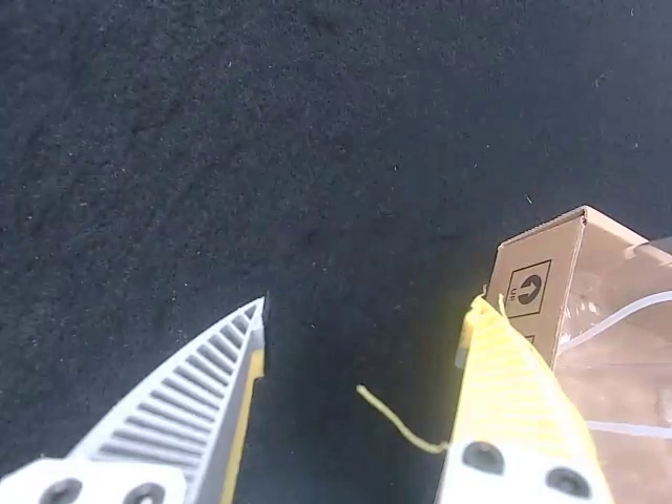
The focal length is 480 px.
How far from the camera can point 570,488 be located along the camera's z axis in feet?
0.251

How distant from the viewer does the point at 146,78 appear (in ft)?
0.630

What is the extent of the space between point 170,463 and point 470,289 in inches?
6.26

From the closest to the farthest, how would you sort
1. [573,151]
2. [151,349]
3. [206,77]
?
[151,349] < [206,77] < [573,151]

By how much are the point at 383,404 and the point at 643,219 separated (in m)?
0.177

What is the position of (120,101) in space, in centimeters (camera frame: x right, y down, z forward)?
(-7.9, -5.6, 18.6)

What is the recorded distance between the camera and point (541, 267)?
177 millimetres

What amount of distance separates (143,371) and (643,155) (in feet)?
0.906

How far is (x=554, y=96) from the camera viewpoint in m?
0.259

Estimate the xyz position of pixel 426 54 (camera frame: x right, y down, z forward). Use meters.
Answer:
(0.051, -0.096, 0.240)

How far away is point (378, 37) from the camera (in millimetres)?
234

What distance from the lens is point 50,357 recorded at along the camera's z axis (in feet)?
0.514

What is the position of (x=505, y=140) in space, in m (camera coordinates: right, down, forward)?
(0.091, -0.053, 0.240)

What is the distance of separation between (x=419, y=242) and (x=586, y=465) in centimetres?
13.6

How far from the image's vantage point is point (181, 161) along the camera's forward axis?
187mm

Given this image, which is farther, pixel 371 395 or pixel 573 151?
pixel 573 151

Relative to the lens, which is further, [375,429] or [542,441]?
[375,429]

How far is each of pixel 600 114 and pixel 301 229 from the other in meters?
0.188

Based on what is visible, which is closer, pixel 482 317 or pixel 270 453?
pixel 482 317

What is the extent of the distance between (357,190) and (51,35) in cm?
13.5

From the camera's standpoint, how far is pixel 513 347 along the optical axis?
4.57 inches

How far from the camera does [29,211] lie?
16.6 centimetres

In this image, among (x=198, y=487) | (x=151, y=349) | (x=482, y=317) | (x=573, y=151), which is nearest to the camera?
(x=198, y=487)
